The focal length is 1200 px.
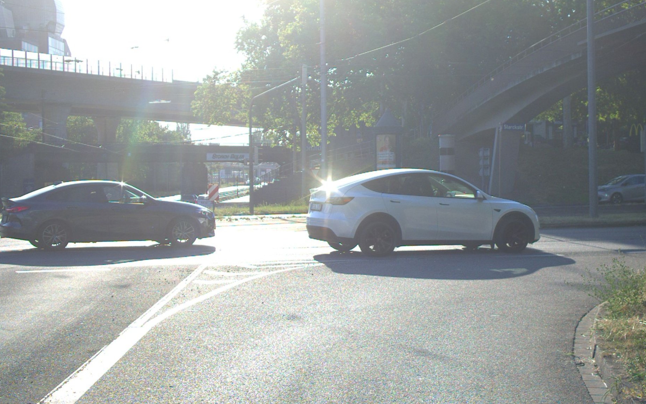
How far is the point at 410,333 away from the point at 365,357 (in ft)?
5.30

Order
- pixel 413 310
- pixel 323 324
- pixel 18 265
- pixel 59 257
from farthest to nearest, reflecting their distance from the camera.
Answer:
pixel 59 257 → pixel 18 265 → pixel 413 310 → pixel 323 324

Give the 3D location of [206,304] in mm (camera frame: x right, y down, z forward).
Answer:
(-1390, 1211, 14321)

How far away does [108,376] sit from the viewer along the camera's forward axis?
9241mm

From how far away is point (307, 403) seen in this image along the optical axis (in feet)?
26.6

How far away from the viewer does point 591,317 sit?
43.9 ft

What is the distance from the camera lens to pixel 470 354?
10478 mm

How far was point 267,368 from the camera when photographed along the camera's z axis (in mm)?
9710

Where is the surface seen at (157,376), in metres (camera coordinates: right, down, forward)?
(-1.26, 1.32, 9.18)

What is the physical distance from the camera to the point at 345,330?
11997 mm

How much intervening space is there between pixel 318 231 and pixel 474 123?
2258 inches

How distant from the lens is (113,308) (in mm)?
13992

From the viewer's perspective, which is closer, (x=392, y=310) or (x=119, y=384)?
(x=119, y=384)

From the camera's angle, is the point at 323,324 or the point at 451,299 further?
the point at 451,299

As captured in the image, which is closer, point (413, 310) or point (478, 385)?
point (478, 385)

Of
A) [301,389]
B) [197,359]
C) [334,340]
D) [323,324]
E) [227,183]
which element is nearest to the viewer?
[301,389]

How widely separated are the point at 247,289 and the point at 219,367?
21.4 feet

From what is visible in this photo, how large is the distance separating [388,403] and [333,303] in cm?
625

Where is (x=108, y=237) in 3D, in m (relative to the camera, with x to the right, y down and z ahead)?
(-4.39, 0.72, 24.58)

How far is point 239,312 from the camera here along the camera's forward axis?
1349 cm

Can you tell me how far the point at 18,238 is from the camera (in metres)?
24.3

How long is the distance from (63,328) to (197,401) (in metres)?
4.22

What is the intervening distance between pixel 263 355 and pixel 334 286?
6.35 meters
